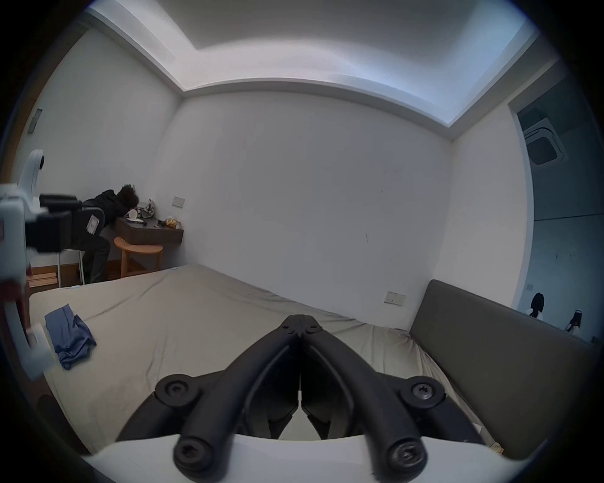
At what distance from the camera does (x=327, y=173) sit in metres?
1.34

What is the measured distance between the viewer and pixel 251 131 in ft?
4.63

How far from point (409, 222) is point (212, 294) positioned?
5.114 feet

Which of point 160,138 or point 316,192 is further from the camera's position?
point 160,138

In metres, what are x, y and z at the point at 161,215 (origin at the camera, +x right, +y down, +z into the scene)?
(-1.540, -0.293, 1.556)

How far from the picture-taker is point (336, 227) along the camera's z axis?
1.34 metres

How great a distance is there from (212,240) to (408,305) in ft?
5.90

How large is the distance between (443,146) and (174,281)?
2.54m

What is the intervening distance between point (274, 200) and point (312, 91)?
1143 millimetres

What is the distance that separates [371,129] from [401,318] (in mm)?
1656

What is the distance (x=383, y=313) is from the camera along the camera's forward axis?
1.31m

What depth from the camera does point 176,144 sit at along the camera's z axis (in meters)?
1.53

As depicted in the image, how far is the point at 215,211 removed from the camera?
146.1 centimetres

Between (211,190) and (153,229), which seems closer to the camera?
(153,229)

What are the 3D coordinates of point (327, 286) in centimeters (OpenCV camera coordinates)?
(19.4, 35.2, 135.9)

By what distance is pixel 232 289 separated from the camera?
4.054ft

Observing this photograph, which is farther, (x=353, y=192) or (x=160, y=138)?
(x=160, y=138)

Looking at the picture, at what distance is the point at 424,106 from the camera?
3.663 ft

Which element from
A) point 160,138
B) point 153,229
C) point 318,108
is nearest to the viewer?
point 153,229

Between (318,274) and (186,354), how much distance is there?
1.05 metres

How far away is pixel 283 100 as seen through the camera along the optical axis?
4.500 feet

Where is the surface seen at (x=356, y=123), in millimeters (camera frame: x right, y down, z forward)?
(479, -1045, 1307)

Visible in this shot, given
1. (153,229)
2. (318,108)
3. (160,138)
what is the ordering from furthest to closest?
1. (160,138)
2. (318,108)
3. (153,229)
